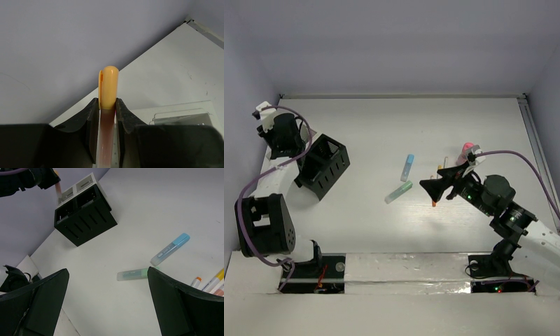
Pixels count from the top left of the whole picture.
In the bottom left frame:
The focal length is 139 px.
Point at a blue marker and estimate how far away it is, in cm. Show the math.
Pixel: (170, 249)
Opposite edges: (152, 264), (188, 235)
Apparent size = sqrt((188 - 152)^2 + (264 - 235)^2) = 46 px
Real size ≈ 11.7 cm
Depth = focal length * real size / apparent size = 139 * 11.7 / 46 = 35.4 cm
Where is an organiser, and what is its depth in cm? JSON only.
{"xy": [85, 218], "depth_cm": 46.3}
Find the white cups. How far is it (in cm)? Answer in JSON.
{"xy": [83, 183], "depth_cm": 56.7}
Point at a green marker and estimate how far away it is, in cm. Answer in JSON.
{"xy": [136, 274], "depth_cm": 36.4}
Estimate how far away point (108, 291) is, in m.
0.39
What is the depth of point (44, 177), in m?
0.34
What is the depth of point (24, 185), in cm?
33.9
